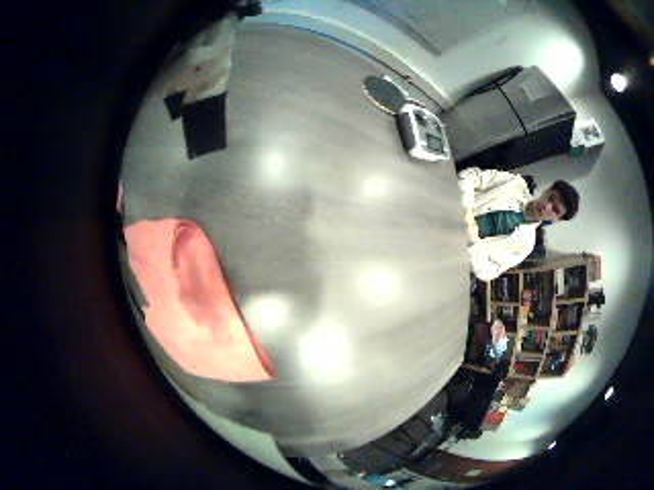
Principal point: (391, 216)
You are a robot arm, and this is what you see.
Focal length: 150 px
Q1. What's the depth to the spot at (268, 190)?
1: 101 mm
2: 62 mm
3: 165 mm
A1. 3: 165 mm

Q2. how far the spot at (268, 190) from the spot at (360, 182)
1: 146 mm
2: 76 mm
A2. 1: 146 mm

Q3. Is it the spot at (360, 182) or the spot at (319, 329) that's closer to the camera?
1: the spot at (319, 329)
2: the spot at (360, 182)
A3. 1: the spot at (319, 329)

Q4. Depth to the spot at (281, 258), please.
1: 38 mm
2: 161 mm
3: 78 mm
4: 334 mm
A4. 2: 161 mm

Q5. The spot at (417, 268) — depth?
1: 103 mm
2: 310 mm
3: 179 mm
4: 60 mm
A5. 2: 310 mm

